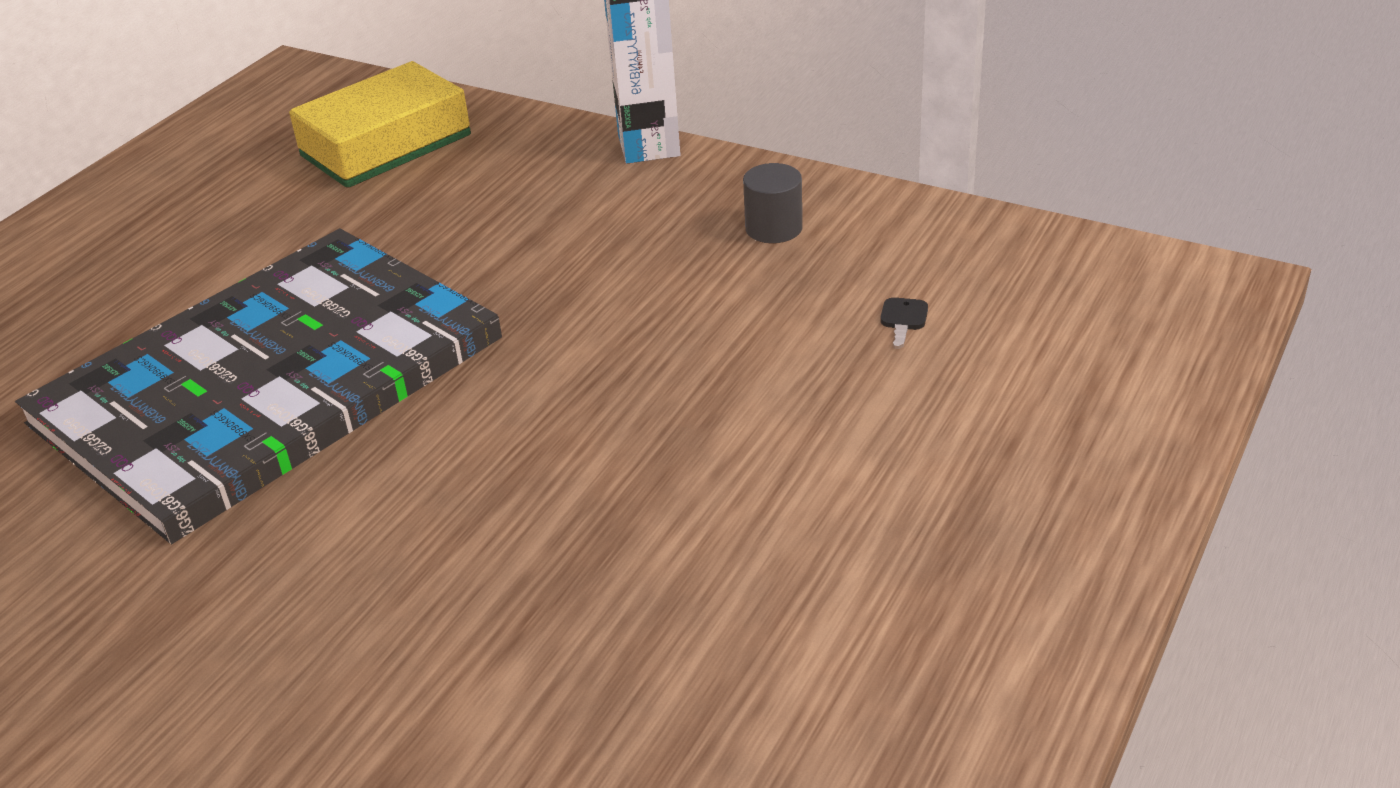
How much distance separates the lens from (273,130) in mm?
1178

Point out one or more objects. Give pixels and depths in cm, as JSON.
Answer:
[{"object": "book", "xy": [256, 380], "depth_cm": 89.6}, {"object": "cylinder", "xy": [773, 202], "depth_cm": 99.1}]

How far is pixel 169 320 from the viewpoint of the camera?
3.119ft

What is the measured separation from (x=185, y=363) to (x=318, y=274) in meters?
0.110

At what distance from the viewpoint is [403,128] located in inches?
43.65

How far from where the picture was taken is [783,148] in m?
2.701

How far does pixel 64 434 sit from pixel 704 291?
393 millimetres

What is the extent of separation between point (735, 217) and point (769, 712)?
1.418 feet

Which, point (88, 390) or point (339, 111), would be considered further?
point (339, 111)

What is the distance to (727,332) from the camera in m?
0.936

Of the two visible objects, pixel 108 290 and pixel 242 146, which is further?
pixel 242 146

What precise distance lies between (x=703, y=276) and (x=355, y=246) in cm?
23.4

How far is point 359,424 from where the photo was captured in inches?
34.78

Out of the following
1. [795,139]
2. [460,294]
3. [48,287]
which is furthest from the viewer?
[795,139]

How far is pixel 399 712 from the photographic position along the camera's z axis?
0.715 metres

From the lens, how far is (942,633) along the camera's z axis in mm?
733

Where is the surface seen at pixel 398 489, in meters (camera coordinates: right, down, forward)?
(-0.167, 0.053, 0.839)

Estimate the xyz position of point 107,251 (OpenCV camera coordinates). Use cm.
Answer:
(-41.3, -9.9, 105.2)
